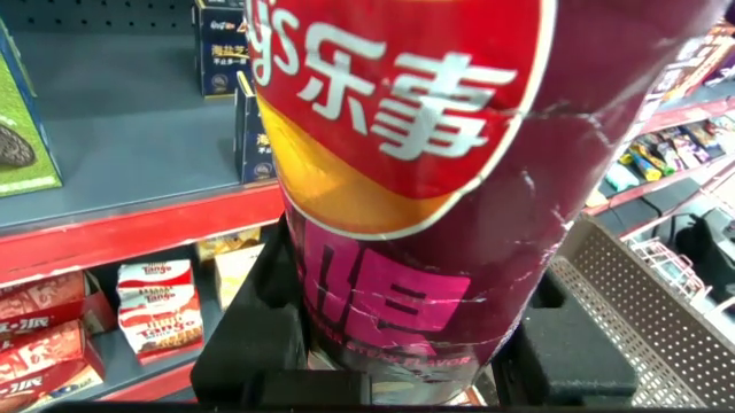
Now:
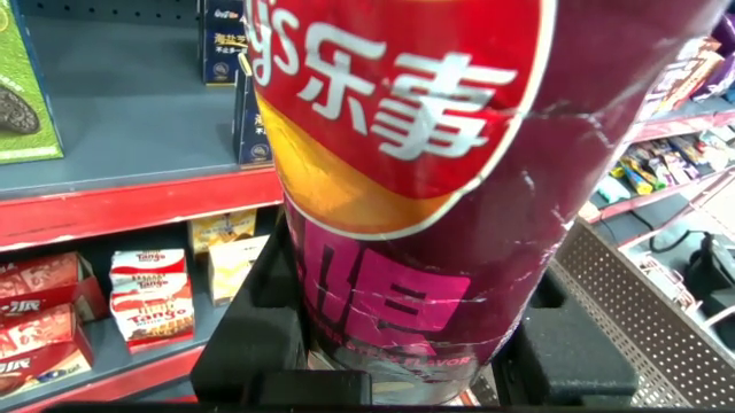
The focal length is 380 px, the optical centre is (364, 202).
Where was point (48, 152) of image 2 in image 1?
[46, 182]
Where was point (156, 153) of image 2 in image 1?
[157, 175]
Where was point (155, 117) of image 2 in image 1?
[154, 136]
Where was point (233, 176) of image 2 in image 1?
[237, 195]
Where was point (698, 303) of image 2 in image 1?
[708, 288]
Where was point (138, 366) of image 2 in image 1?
[149, 377]
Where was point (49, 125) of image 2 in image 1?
[45, 156]
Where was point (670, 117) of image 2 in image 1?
[680, 105]
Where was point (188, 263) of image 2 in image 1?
[195, 273]
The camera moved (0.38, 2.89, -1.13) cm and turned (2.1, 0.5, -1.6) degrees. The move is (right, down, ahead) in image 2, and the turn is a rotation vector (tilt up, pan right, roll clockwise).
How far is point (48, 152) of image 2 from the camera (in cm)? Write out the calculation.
Match in image 1: (46, 182)
Lens distortion: small
Without the rotation = (46, 182) rotated by (-2.1, -0.5, 1.6) degrees = (41, 187)
Disparity in y = 187 - 152 = 35 px
Pixels from centre = 187 - 202 = -15 px
Depth = (focal length · move down - pixels from centre · move ahead) / disparity = (380 · 2.89 - (-15) · (-1.13)) / 35 = (1098.2 - 16.95) / 35 = 1081.25 / 35 = 30.9 cm
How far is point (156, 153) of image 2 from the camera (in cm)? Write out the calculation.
Match in image 1: (157, 175)
Lens distortion: small
Without the rotation = (157, 175) rotated by (-2.1, -0.5, 1.6) degrees = (154, 183)
Disparity in y = 183 - 153 = 30 px
Pixels from centre = 183 - 202 = -19 px
Depth = (focal length · move down - pixels from centre · move ahead) / disparity = (380 · 2.89 - (-19) · (-1.13)) / 30 = (1098.2 - 21.47) / 30 = 1076.73 / 30 = 35.9 cm
